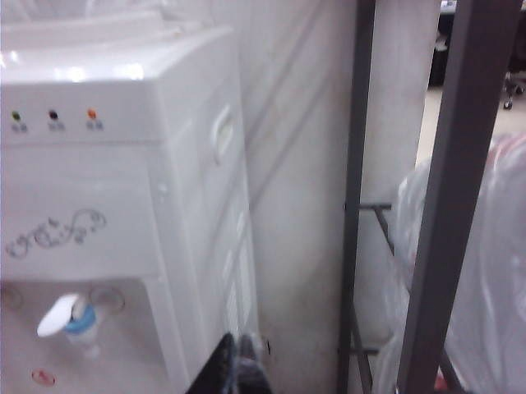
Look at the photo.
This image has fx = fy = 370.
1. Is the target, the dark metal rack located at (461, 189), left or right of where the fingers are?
Right
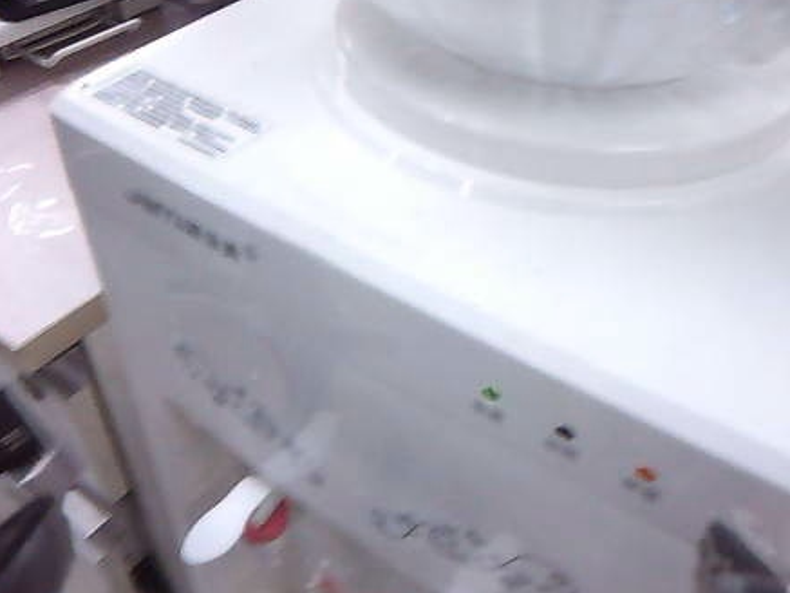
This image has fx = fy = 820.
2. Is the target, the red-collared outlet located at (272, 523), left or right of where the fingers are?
Left
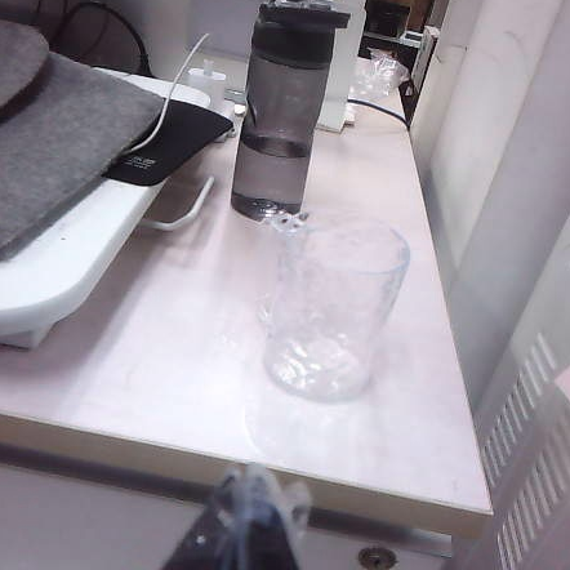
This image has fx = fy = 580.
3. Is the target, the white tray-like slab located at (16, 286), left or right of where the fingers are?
Left
